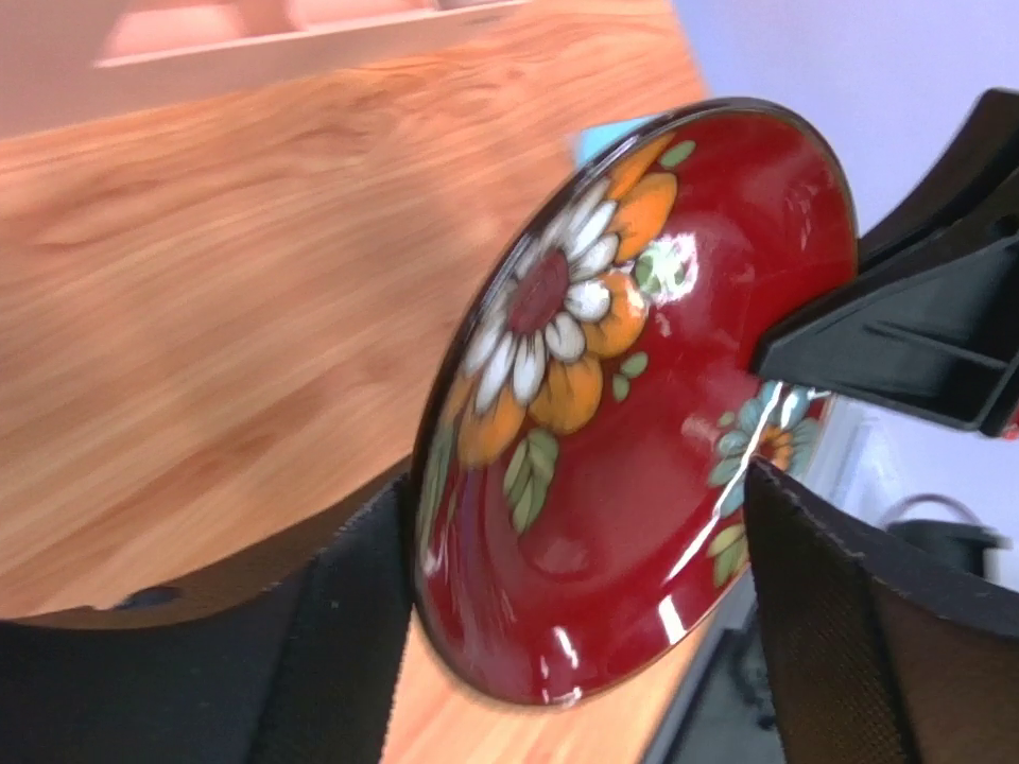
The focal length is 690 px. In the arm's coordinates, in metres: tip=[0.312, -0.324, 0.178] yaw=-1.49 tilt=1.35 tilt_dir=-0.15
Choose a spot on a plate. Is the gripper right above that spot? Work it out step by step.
Plate: at (604, 414)
Going straight down, the gripper lands at: (545, 485)
Offset right in the image ≈ 0.012 m
Offset up in the image ≈ 0.018 m
Image right, in the arm's axes = (cos(yaw), sin(yaw)) = (cos(-1.49), sin(-1.49)) = (0.081, -0.997)
Image up, in the arm's axes = (-sin(yaw), cos(yaw)) = (0.997, 0.081)
Move = offset right · image right + offset up · image up = 0.012 · (0.081, -0.997) + 0.018 · (0.997, 0.081) = (0.019, -0.011) m
Target = tip + move = (0.312, -0.324) + (0.019, -0.011) = (0.331, -0.335) m
Length of the move = √(0.019² + (-0.011)²) = 0.022 m
Lined up (within 0.02 m)? 0.022 ≥ 0.02, so no
